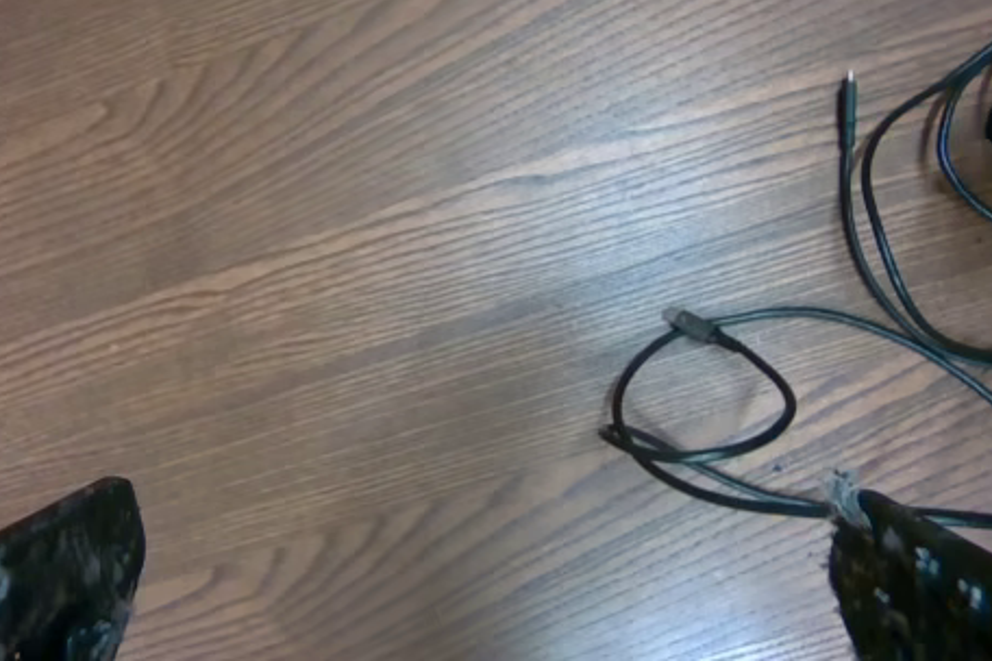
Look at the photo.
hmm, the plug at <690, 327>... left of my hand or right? right
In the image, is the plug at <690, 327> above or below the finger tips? above
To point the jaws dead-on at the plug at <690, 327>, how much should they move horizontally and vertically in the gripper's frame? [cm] right by 10.5, down by 12.4
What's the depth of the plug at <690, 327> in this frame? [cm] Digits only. 38.4
